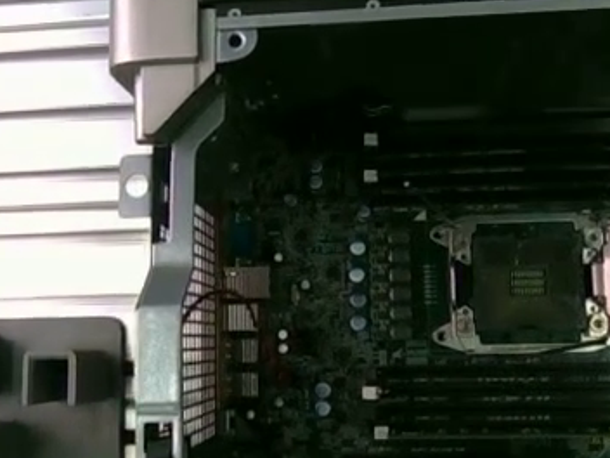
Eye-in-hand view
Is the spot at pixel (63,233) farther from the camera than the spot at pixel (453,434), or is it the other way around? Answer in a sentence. Between the spot at pixel (63,233) and the spot at pixel (453,434), the more distant from the lens is the spot at pixel (63,233).
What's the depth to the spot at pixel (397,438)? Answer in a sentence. The depth at the spot at pixel (397,438) is 35.9 cm.
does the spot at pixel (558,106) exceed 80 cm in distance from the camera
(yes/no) No.
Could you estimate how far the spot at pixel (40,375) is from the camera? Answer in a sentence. The distance between the lens and the spot at pixel (40,375) is 37.3 cm.
